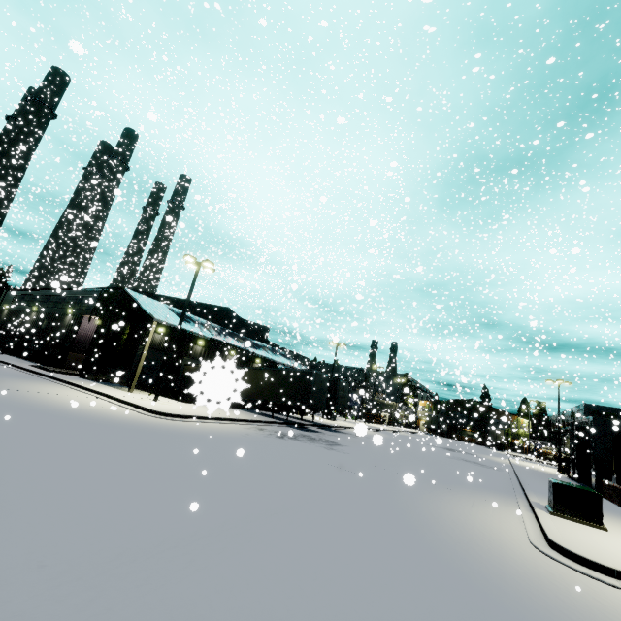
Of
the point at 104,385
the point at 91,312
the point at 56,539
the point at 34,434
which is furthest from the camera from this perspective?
the point at 91,312

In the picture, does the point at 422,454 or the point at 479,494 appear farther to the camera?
the point at 422,454

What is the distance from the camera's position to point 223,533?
523cm

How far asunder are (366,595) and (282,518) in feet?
8.11

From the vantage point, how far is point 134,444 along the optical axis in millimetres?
9570

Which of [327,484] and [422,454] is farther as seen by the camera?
[422,454]

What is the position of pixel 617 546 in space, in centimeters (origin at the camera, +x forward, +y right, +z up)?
(855, 846, -651)

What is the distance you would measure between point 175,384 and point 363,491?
26.7 meters

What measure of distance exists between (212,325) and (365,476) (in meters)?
25.6

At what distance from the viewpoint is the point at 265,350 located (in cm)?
3784

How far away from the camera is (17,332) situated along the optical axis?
33.0 meters

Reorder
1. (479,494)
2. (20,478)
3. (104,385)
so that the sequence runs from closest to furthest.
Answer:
(20,478) < (479,494) < (104,385)

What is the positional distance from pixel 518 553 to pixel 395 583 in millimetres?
4526

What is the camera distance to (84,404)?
589 inches

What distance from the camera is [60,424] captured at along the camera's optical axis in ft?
33.3

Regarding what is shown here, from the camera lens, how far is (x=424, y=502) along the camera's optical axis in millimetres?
10062

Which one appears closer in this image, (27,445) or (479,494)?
(27,445)

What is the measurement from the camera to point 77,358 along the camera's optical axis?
28.5 m

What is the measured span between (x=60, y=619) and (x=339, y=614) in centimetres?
294

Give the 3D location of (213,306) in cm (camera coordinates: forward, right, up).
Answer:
(3541, -1101, 50)

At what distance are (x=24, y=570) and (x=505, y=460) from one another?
46256 millimetres

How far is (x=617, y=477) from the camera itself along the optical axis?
1961 centimetres

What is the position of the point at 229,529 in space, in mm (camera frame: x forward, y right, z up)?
(5402, -1410, -3807)
